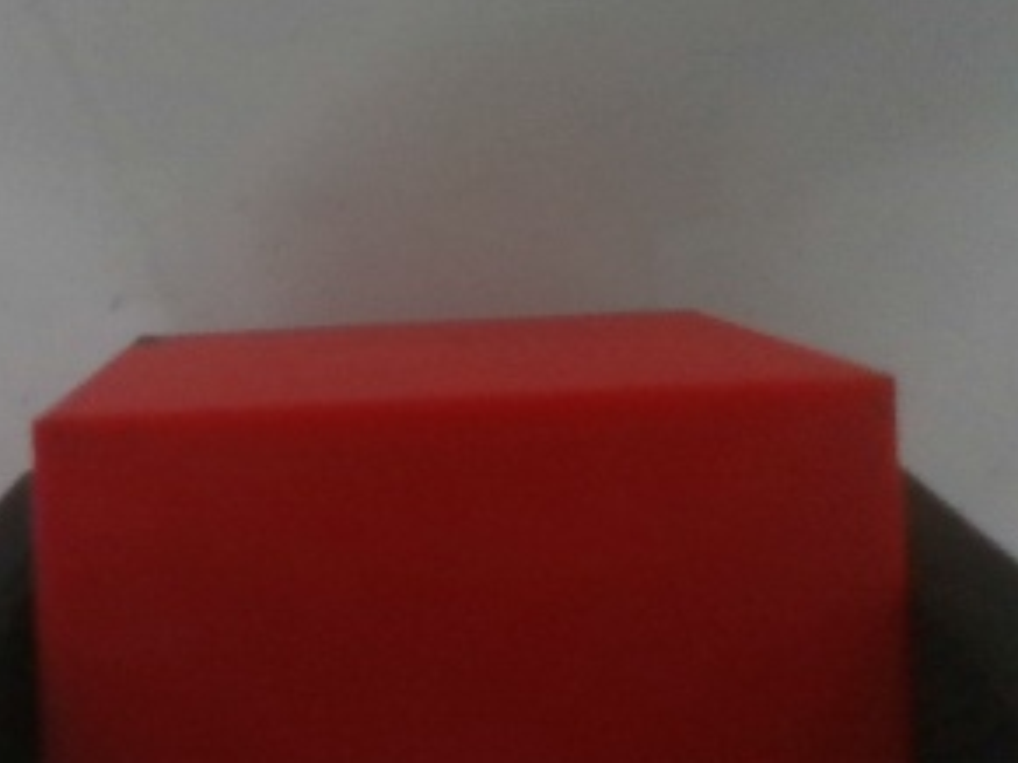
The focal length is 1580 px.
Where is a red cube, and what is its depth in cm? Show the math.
Pixel: (470, 561)
Endpoints: (40, 560), (904, 560)
Size in the image = 904 − 40 = 864 px
Physical size ≈ 5.3 cm
Depth = focal length × physical size ÷ size in the image = 1580 × 5.3 ÷ 864 = 9.7 cm
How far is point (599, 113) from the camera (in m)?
0.154
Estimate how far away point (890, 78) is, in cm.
15.6
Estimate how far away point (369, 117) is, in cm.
15.2
